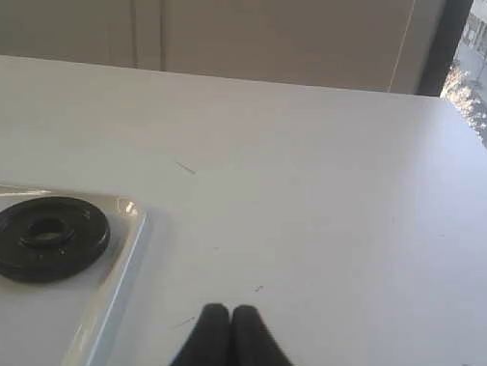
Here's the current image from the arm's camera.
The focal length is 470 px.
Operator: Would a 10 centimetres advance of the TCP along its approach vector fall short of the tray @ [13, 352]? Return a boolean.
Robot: true
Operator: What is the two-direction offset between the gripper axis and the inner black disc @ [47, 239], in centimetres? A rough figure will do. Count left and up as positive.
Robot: [13, -7]
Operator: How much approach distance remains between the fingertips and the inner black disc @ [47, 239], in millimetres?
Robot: 223
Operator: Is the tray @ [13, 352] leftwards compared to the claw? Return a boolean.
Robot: true
